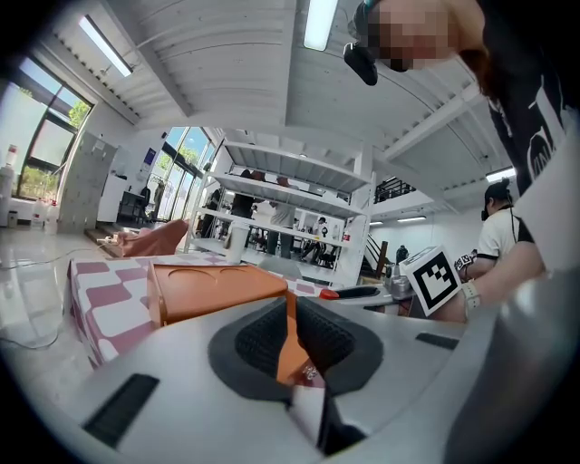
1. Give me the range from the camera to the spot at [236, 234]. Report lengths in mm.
The distance from the camera to the spot at [236, 234] is 569 mm.
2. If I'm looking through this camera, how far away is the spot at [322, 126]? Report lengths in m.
Looking through the camera, the spot at [322, 126] is about 1.984 m away.
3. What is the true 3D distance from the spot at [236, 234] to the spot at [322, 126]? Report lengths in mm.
The distance of the spot at [236, 234] from the spot at [322, 126] is about 2436 mm.
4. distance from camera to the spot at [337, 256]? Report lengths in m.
The spot at [337, 256] has a depth from the camera of 2.098 m.
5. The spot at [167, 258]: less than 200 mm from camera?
nope
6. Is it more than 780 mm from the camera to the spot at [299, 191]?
yep
